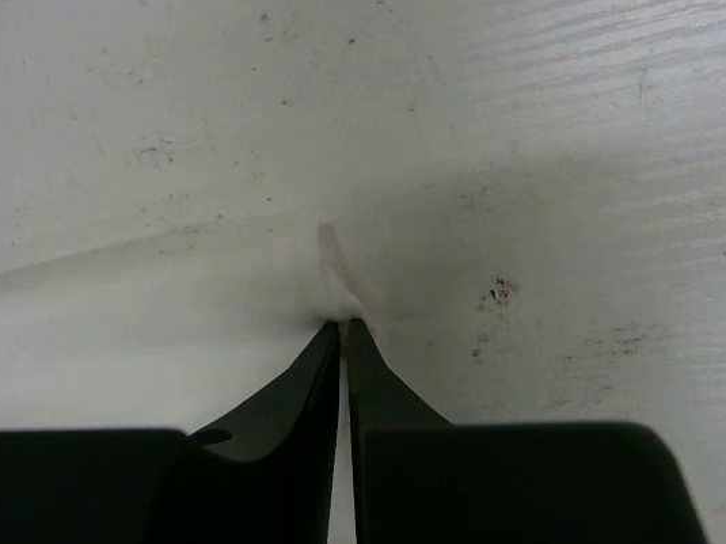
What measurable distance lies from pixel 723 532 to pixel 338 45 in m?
0.156

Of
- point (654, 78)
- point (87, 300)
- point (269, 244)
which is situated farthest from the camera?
point (87, 300)

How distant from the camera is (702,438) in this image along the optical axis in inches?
5.02

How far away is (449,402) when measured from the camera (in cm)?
15.0

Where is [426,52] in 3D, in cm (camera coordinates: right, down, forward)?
(1.6, -5.4, 13.0)

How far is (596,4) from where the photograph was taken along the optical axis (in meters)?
0.115

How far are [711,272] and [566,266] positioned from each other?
0.031 meters

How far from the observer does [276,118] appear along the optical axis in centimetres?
15.0

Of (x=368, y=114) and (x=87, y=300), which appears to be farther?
(x=87, y=300)

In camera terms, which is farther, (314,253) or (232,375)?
(232,375)

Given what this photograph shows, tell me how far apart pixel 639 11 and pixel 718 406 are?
3.60 inches

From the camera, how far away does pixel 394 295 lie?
0.488 ft

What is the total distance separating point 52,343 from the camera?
0.208 metres

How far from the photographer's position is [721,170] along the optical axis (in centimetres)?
11.3

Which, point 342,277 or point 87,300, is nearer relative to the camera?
point 342,277

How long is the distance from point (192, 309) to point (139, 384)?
0.042m

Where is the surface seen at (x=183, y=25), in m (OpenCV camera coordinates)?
(-0.052, -0.072, 0.154)

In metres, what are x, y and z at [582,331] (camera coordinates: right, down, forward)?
(0.054, 0.015, 0.132)

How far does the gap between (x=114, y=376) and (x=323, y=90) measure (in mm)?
133

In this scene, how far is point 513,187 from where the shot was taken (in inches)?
5.12

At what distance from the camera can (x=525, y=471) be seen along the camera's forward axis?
0.105ft

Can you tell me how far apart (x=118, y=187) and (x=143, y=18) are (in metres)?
0.054

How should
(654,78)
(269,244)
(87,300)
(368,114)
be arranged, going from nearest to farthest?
1. (654,78)
2. (368,114)
3. (269,244)
4. (87,300)
